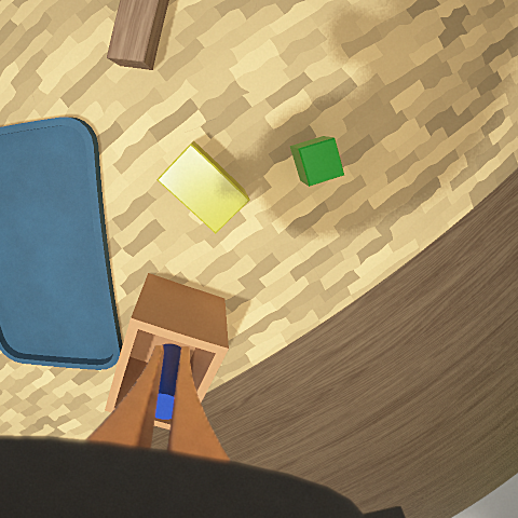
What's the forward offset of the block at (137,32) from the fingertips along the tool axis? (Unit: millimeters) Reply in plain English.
165 mm ahead.
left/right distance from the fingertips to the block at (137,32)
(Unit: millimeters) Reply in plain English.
40 mm to the left, more or less.
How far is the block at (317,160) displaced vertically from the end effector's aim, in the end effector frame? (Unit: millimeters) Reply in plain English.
Moving 50 mm up aligns it.
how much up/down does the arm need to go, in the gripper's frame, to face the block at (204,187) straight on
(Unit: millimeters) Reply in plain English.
Jog 28 mm up.
